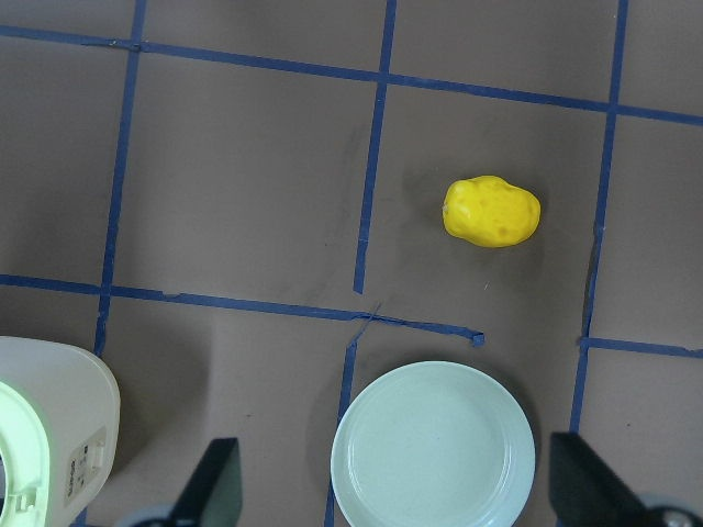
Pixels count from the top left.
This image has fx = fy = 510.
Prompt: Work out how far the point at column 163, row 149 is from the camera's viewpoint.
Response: The point at column 163, row 149 lies at roughly 50 cm from the camera.

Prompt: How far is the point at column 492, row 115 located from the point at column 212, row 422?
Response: Taking depth into account, the point at column 492, row 115 and the point at column 212, row 422 are 42 cm apart.

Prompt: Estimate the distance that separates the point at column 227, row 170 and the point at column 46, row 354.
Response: The point at column 227, row 170 and the point at column 46, row 354 sit about 23 cm from each other.

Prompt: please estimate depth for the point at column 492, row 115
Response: The point at column 492, row 115 appears at a camera distance of 51 cm.

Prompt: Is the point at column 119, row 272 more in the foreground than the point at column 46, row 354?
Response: no

